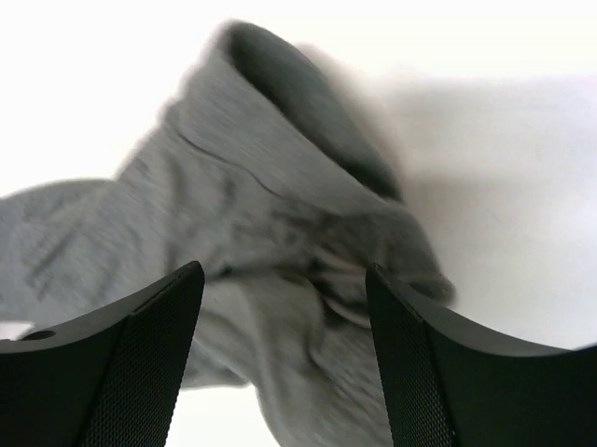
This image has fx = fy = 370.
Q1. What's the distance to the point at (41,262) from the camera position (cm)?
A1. 29.3

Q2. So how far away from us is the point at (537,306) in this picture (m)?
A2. 0.221

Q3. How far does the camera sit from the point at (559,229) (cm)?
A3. 19.7

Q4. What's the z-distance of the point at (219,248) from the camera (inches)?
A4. 9.3

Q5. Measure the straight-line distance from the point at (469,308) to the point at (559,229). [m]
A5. 0.071

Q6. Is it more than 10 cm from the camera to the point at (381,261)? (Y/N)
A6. Y.

